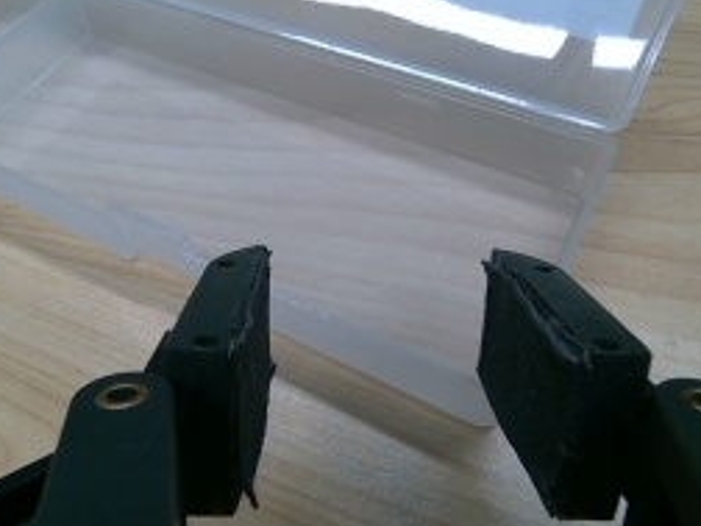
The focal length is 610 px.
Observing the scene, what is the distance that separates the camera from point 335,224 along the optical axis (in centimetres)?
15.4

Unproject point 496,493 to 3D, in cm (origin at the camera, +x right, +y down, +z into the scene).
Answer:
(2.8, 4.4, 11.6)

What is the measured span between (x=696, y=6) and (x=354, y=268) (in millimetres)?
148

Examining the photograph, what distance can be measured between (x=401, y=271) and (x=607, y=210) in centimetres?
5.5

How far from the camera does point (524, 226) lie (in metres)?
0.152

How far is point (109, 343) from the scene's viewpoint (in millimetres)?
137

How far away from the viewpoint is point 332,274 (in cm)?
14.6

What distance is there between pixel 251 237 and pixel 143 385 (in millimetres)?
85

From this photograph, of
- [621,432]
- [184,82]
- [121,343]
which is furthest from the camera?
[184,82]

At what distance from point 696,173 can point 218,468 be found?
145 millimetres

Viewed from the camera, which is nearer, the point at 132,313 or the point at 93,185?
the point at 132,313

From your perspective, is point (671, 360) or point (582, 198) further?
point (582, 198)

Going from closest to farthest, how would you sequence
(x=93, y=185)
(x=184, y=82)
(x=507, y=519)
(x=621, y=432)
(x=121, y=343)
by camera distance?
(x=621, y=432), (x=507, y=519), (x=121, y=343), (x=93, y=185), (x=184, y=82)

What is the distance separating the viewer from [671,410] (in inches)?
2.68

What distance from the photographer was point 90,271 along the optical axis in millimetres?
148

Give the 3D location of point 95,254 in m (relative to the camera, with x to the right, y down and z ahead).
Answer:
(-0.065, -0.002, 0.151)

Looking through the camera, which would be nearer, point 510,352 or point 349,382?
point 510,352

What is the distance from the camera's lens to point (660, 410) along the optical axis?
0.069 m

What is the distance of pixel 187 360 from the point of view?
0.233ft

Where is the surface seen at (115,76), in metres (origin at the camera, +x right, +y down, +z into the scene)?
(-0.075, -0.059, 0.191)

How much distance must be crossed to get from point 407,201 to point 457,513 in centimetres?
7.7

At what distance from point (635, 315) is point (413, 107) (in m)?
0.082

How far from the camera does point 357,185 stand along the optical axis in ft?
0.530
